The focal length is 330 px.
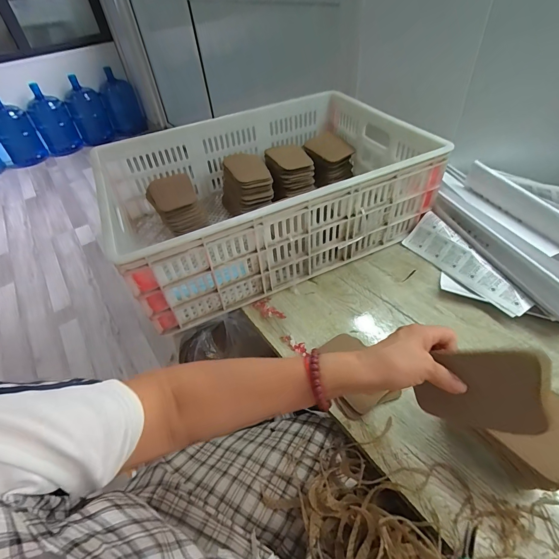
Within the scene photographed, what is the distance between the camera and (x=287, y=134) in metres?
0.888

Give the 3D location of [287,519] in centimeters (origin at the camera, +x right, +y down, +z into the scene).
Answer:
(1.0, 30.1, 40.9)

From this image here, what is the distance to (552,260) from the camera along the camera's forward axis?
1.655 ft

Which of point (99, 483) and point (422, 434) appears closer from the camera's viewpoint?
point (99, 483)

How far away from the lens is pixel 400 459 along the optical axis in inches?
16.05

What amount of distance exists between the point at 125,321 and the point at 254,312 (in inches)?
50.30

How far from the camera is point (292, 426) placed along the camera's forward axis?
48.8 cm

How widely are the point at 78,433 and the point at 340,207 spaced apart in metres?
0.479

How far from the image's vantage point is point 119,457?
9.74 inches

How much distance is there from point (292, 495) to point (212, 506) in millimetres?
100

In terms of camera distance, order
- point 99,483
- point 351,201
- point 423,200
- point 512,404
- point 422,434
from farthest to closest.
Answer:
point 423,200
point 351,201
point 422,434
point 512,404
point 99,483

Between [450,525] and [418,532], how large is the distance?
0.038m

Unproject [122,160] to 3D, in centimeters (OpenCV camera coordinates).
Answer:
(-36.3, -27.5, 75.7)

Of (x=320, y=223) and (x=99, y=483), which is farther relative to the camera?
(x=320, y=223)

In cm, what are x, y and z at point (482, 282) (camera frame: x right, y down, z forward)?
(35.1, 0.5, 56.6)

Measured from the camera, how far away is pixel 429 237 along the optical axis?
26.10 inches

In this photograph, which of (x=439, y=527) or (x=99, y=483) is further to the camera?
(x=439, y=527)

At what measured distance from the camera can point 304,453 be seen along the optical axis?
445 mm

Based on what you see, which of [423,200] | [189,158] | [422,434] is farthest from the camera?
[189,158]

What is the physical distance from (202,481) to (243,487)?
0.060 meters

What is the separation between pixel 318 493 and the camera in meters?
0.403

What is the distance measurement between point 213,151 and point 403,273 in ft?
1.757

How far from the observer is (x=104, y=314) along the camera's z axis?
1.533 metres
